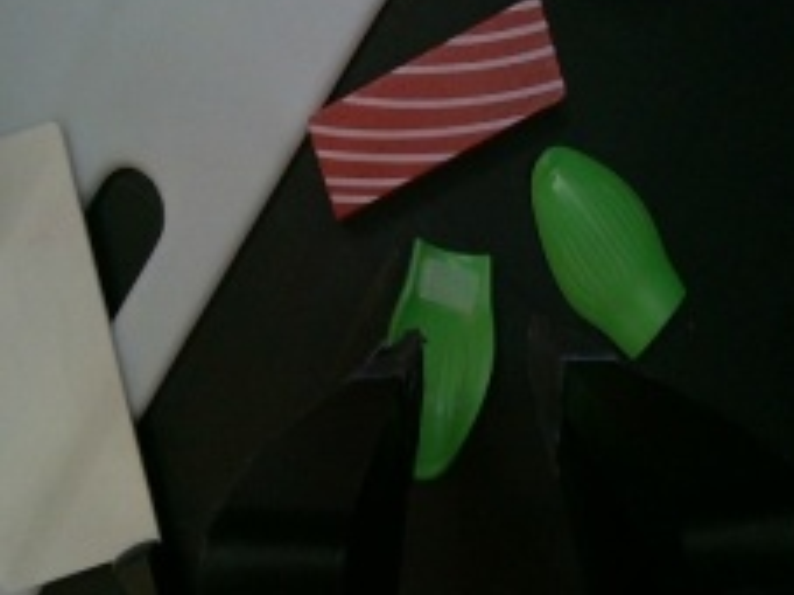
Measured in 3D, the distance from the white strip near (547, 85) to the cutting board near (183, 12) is 11.2 cm.
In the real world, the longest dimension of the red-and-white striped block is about 7.3 cm.
